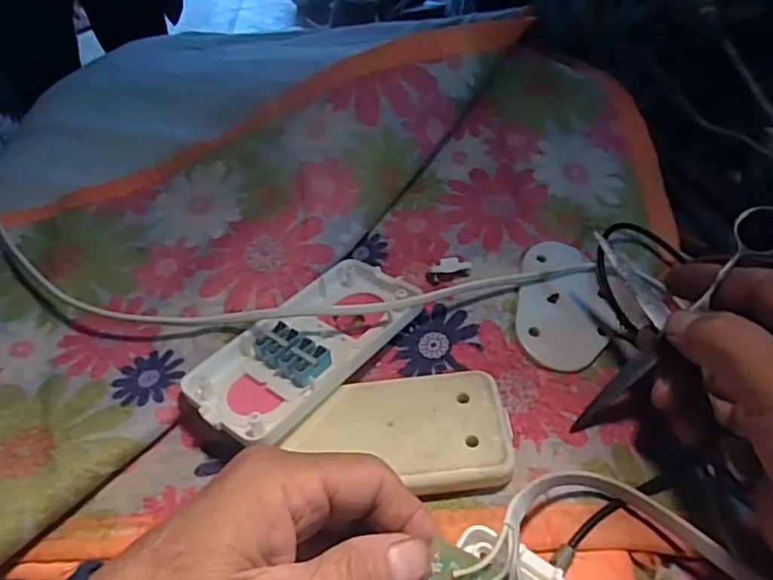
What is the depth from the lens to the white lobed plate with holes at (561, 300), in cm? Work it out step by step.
Opposite edges: (560, 242), (560, 372)
True span parallel to the image plane ≈ 7.2 cm
Span in pixels = 372 - 242 = 130 px
Focal length ≈ 600 px
Distance from the camera = focal length × true span / span in pixels = 600 × 7.2 / 130 = 33.2 cm
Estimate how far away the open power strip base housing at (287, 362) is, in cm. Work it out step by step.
Opposite edges: (209, 426), (403, 280)
True span parallel to the image plane ≈ 12.5 cm
Span in pixels = √((403 - 209)² + (426 - 280)²) = 243 px
Distance from the camera = focal length × true span / span in pixels = 600 × 12.5 / 243 = 30.9 cm
